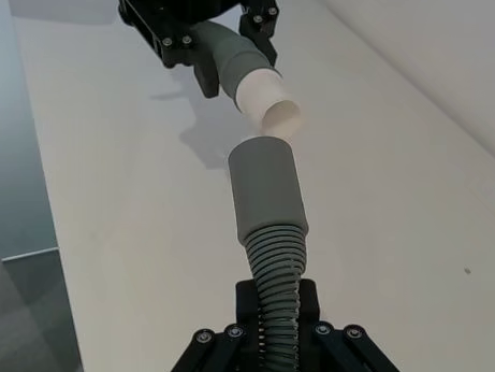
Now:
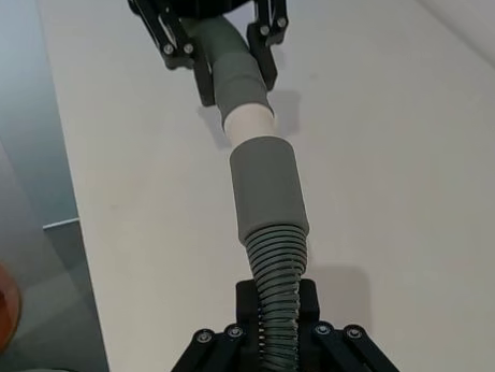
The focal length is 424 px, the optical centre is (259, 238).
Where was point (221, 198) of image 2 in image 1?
[199, 228]
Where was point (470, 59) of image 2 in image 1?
[426, 107]
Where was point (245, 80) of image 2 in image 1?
moved
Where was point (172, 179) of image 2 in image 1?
[150, 209]
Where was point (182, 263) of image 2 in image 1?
[161, 291]
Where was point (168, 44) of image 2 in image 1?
moved
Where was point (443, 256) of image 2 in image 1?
[409, 284]
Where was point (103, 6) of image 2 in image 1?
[83, 45]
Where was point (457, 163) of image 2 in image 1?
[418, 199]
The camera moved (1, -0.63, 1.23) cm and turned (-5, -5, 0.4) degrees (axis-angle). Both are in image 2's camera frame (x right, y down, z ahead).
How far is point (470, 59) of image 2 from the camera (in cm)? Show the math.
In image 1: (426, 107)
Lens distortion: small
Corrected for the turn = (426, 107) rotated by (5, 5, -0.4) degrees = (476, 58)
Disparity in x = 476 - 470 = 6 px, too small to triangulate
Estimated depth ≈ 42.3 cm
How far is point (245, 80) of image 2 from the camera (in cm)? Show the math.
In image 1: it moved, so can't triangulate
Estimated depth ≈ 20.1 cm
